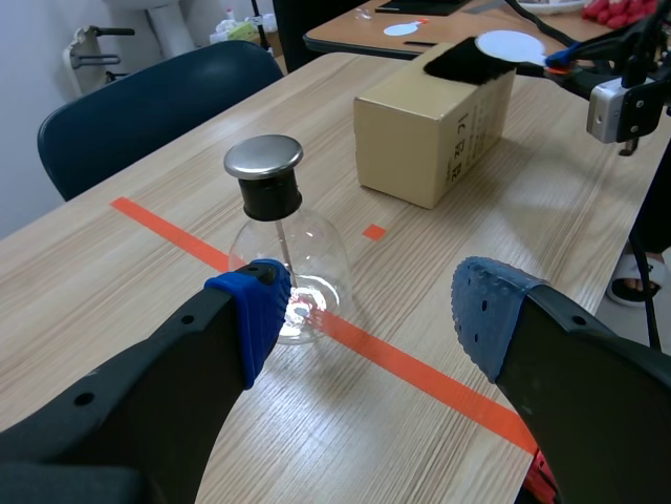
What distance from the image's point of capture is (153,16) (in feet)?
7.37

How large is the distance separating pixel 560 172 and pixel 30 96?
6.812 ft

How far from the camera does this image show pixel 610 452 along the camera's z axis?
80 mm

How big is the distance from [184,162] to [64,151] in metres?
0.16

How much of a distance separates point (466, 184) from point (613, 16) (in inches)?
21.59

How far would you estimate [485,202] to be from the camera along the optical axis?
0.43 meters

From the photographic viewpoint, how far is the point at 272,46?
6.936 ft

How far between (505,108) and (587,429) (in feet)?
1.55

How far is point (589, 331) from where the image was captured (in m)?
0.09

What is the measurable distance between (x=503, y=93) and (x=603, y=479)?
0.45m

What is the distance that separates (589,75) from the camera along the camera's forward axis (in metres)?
0.38

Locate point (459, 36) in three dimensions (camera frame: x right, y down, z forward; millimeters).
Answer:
(232, -430, 782)

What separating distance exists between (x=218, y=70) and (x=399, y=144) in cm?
45.0

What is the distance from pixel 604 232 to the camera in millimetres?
380

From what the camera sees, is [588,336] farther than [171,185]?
No

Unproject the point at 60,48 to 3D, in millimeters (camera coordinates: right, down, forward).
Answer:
(-1400, -1066, 2050)

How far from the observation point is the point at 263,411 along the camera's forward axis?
29.6cm

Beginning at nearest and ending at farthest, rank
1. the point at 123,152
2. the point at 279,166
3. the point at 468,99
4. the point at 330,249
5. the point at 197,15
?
the point at 279,166
the point at 330,249
the point at 468,99
the point at 123,152
the point at 197,15

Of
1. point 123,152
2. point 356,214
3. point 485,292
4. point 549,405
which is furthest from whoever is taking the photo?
point 123,152

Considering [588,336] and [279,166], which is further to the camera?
[279,166]

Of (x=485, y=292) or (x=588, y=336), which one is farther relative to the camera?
(x=485, y=292)

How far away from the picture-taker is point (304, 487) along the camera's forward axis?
25.6cm

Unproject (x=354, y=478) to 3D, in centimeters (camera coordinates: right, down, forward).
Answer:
(1.0, 13.6, 25.7)
